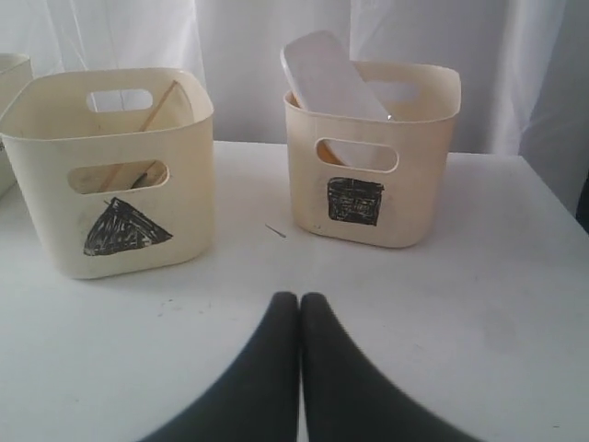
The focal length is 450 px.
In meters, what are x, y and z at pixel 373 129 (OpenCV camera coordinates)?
(0.072, -0.067, 0.406)

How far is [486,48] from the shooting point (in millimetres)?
704

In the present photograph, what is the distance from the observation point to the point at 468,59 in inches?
28.17

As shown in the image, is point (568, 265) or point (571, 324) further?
point (568, 265)

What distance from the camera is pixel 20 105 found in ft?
1.54

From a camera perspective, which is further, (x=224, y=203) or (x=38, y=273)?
(x=224, y=203)

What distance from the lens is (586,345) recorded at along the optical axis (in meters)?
0.38

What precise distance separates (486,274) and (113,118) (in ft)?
1.57

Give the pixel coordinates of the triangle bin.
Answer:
[115, 166]

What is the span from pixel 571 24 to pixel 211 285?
619 millimetres

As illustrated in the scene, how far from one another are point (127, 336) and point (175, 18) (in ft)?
1.86

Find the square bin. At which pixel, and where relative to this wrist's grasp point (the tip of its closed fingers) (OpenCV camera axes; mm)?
(368, 147), offset (75, -87, 325)

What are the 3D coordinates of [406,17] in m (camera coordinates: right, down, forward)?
(0.171, -0.281, 0.692)

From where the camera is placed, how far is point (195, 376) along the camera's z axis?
334 mm

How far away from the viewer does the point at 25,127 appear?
47.2cm

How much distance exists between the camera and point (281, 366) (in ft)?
0.28

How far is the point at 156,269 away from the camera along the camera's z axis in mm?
443

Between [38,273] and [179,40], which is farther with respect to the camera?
[179,40]

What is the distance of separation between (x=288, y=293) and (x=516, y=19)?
2.337 ft
